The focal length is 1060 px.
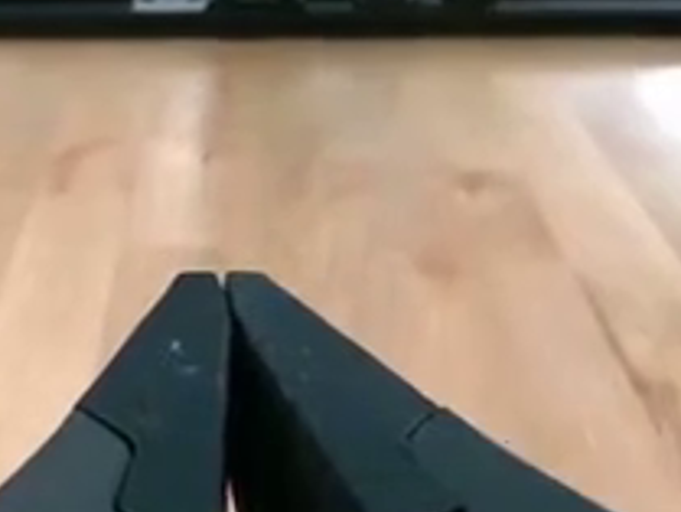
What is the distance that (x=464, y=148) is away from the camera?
56.1cm

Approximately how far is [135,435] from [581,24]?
0.69m

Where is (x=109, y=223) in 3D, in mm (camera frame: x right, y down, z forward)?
(-105, -14, 472)

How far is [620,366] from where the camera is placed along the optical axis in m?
0.40

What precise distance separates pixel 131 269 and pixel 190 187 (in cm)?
8.1

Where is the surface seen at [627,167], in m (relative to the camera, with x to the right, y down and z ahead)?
(0.135, -0.044, 0.549)

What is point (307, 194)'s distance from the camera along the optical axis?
1.667 ft

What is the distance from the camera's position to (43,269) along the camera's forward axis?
43.5 cm

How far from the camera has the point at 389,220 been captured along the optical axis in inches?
19.25

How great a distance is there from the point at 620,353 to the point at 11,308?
0.746ft

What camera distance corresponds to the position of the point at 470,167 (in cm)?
54.1

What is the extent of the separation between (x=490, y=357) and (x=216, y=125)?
23.5cm

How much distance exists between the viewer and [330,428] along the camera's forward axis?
75mm

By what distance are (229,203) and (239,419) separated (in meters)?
0.41

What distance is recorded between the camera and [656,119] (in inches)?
23.85

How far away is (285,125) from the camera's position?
578mm

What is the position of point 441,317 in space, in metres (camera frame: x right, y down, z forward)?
(0.036, 0.023, 0.422)

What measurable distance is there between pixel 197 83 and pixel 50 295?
245 mm
